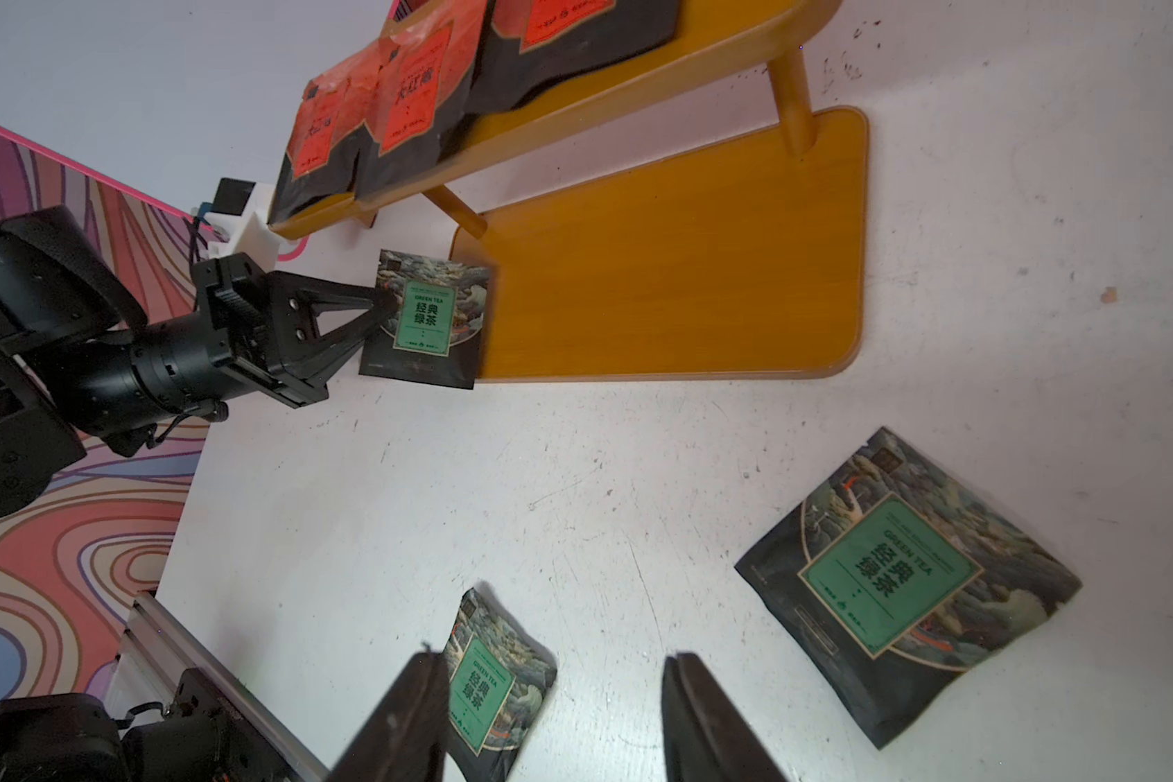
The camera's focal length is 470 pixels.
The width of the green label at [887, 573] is 50mm.
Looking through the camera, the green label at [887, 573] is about 186mm away.
